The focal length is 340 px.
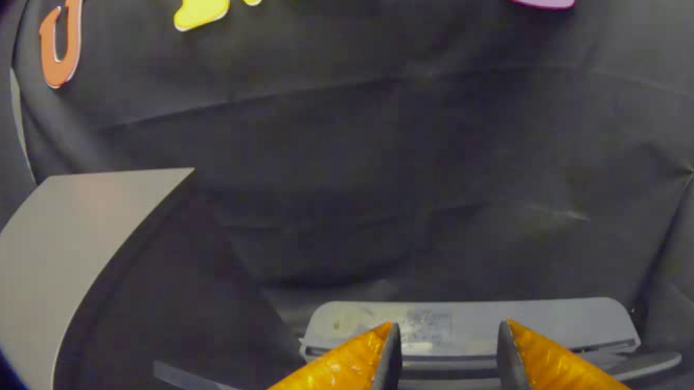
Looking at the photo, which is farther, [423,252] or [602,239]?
[423,252]

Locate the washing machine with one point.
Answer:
(574, 322)

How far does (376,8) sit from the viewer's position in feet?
1.431

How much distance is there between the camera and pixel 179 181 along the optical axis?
0.882ft

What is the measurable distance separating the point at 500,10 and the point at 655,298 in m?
0.750

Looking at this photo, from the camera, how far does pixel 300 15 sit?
17.96 inches

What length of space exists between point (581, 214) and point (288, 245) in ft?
2.273

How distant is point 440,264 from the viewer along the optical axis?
809 mm

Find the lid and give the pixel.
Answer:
(83,265)

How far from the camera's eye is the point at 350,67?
1.696 ft

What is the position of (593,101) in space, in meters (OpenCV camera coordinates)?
(0.423, -0.200, 0.461)

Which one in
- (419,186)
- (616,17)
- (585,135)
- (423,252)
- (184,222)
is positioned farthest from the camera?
(423,252)

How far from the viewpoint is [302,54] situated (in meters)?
0.508

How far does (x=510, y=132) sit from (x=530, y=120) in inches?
1.81

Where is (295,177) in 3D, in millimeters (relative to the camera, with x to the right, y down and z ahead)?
(-108, -41, 687)

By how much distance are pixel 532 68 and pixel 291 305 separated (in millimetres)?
954

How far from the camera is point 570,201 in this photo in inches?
23.60

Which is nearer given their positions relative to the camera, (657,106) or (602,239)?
(657,106)

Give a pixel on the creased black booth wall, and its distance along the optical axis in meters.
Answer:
[428,129], 0.581 meters

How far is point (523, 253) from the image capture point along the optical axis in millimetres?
726
